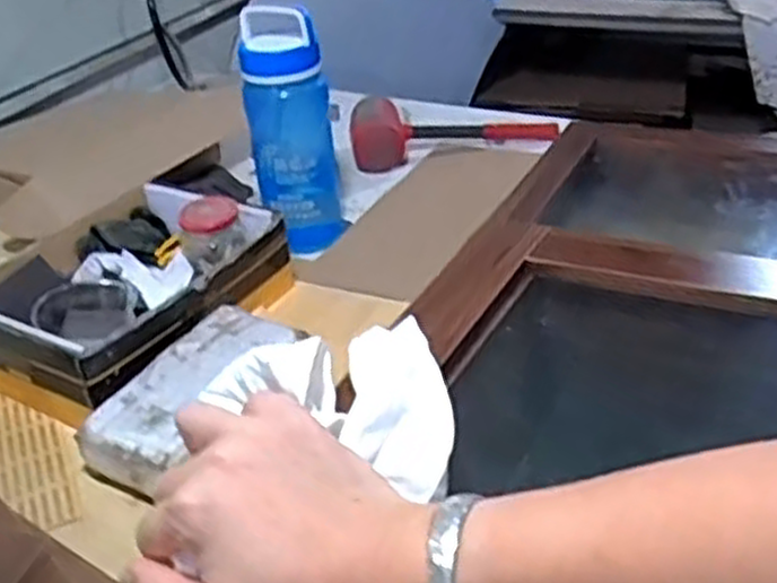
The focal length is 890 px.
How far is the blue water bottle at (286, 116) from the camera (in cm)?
106.1
